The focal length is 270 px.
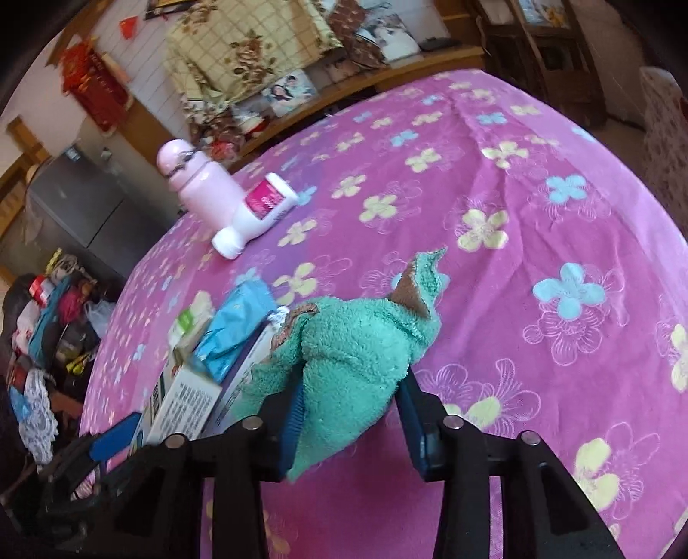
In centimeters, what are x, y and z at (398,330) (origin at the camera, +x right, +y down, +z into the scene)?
(2.1, 1.0, 10.4)

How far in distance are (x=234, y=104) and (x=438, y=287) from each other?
160.8 centimetres

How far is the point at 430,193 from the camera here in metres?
0.195

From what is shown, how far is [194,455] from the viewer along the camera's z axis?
0.063 m

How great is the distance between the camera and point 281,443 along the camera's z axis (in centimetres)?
7.3

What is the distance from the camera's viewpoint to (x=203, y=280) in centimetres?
33.6

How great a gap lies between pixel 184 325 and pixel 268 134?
1.213m

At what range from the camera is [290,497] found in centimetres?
12.4

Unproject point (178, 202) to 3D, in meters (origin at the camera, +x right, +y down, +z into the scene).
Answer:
(-1.350, -0.828, 1.704)

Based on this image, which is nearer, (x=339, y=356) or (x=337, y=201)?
(x=339, y=356)

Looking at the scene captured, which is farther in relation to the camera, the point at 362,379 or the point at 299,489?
the point at 299,489

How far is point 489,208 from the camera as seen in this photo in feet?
0.521

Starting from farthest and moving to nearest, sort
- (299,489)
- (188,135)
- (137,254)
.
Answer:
(137,254), (188,135), (299,489)

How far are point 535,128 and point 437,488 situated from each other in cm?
31.7

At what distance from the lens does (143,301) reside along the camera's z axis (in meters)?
0.507

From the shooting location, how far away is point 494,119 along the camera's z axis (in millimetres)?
212

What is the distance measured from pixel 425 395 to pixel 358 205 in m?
0.191

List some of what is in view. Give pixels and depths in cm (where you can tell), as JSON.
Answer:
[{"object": "box", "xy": [185, 400]}, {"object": "crumpled green cloth", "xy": [357, 344], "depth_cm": 9.9}]
